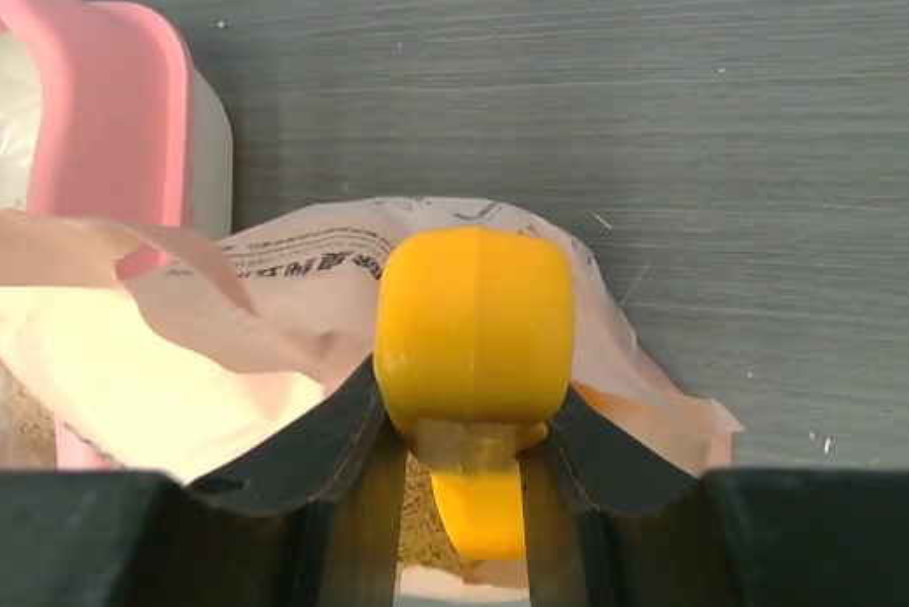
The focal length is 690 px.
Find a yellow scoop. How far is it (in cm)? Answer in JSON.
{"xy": [476, 310], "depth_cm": 8.3}
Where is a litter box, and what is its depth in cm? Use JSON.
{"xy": [63, 105], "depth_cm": 33.3}
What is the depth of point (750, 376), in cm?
34.9
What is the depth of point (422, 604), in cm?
38.2
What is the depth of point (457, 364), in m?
0.082
